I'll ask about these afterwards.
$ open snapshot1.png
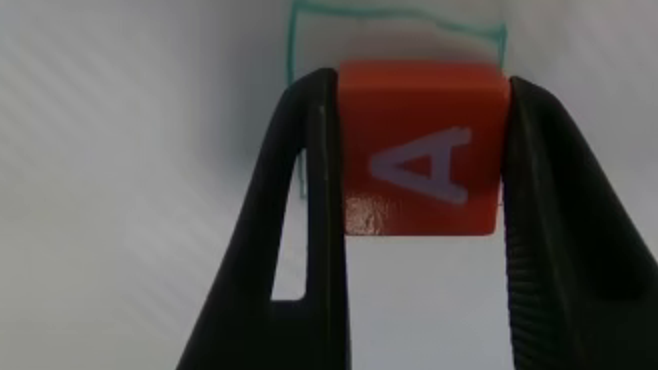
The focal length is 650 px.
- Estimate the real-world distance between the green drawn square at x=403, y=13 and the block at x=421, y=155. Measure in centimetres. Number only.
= 2.7
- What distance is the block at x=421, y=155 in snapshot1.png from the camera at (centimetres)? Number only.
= 11.3
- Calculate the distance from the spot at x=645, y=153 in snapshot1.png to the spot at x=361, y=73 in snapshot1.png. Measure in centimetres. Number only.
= 6.3
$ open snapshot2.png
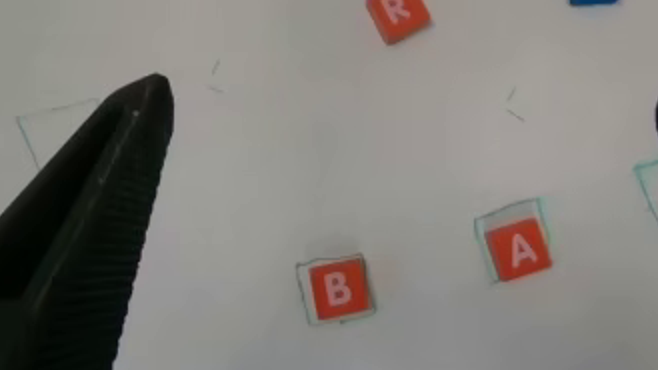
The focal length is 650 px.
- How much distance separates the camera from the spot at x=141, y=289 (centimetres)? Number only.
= 38.8
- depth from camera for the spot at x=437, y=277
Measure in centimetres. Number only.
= 38.8
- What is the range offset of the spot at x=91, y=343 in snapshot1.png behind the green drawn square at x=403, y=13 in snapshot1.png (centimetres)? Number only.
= 4.2
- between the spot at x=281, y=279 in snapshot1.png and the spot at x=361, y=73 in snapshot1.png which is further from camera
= spot at x=281, y=279 in snapshot1.png
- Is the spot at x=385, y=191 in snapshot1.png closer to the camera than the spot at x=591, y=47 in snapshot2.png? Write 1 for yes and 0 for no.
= 1
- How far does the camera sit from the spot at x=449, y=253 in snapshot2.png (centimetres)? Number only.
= 38.9
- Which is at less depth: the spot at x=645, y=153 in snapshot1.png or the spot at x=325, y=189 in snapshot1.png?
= spot at x=325, y=189 in snapshot1.png
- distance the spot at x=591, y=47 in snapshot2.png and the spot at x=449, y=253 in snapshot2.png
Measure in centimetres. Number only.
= 16.1
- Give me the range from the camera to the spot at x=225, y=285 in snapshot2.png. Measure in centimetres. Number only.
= 38.8
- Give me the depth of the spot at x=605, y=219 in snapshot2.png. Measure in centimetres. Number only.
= 39.1
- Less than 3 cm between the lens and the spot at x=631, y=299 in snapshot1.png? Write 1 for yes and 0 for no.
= 0
